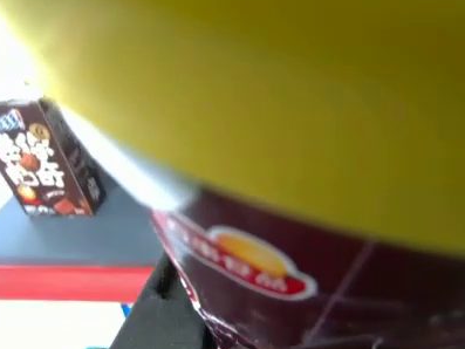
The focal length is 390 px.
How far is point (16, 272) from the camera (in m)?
0.404
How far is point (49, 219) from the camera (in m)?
0.457
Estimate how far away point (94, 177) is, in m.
0.453
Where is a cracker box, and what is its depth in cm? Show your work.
Position in the image: (40, 157)
Endpoints: (4, 101), (77, 215)
Span in pixels = sqrt((77 - 4)^2 + (215 - 101)^2) = 135 px
Actual span: about 14.4 cm
Depth = focal length * actual span / span in pixels = 390 * 14.4 / 135 = 41.6 cm
